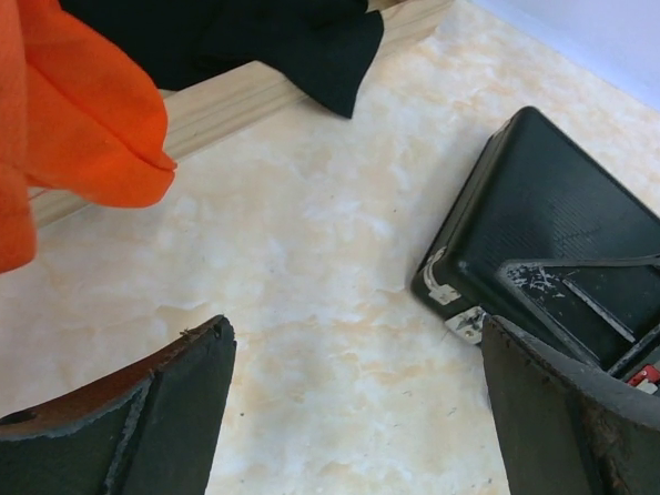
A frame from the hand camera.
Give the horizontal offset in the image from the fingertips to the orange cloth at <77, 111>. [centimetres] left: 8.8
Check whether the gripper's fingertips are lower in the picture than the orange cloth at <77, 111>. yes
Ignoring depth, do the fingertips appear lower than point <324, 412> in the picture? no
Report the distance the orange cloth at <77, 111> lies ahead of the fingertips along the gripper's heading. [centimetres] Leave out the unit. 5.2
